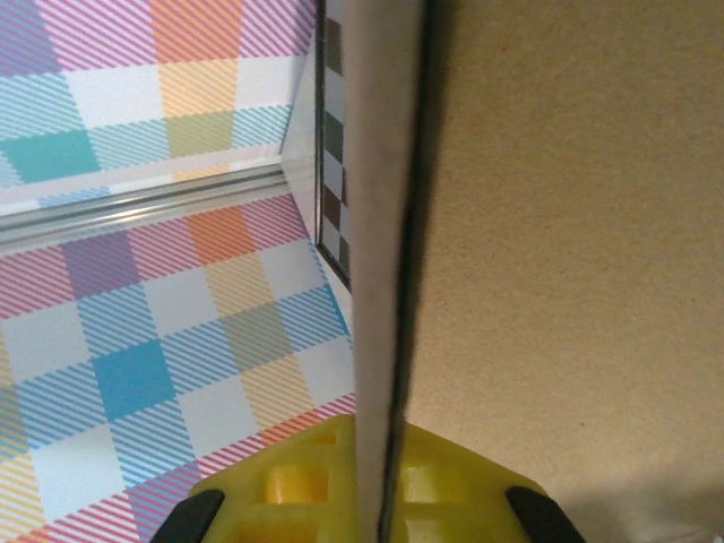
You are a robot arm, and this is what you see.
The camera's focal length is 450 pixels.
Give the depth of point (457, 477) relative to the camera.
~69 mm
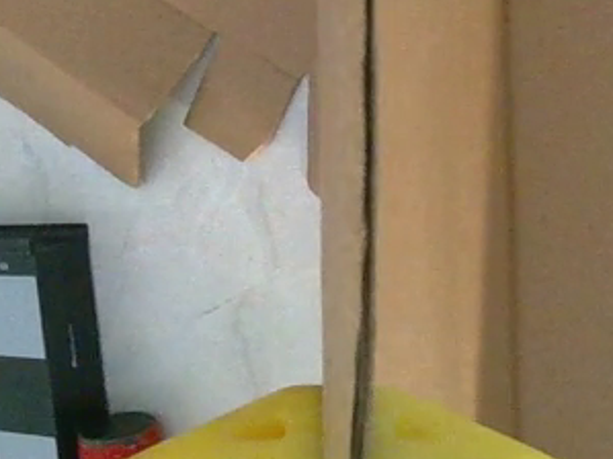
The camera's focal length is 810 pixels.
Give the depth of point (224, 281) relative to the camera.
~399 mm
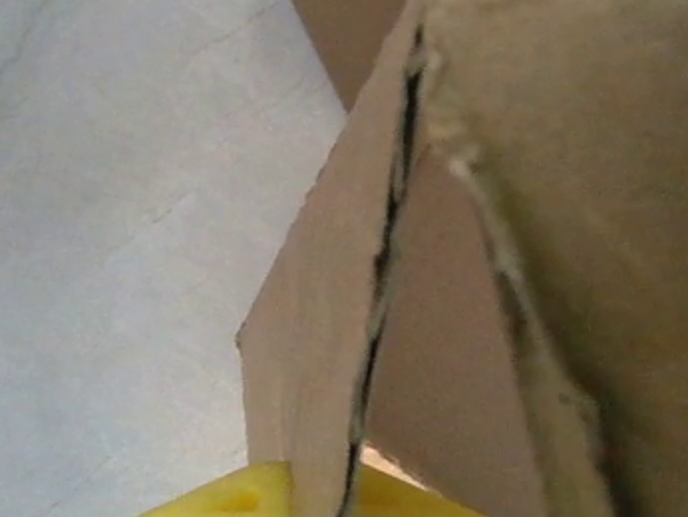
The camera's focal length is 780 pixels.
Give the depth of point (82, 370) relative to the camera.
~262 mm
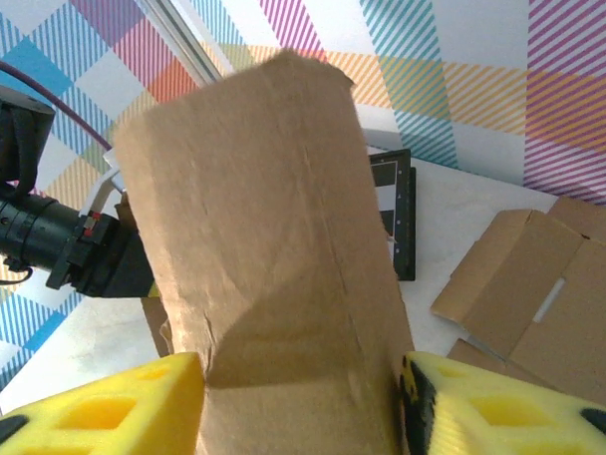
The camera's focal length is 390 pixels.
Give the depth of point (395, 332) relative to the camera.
~100 mm
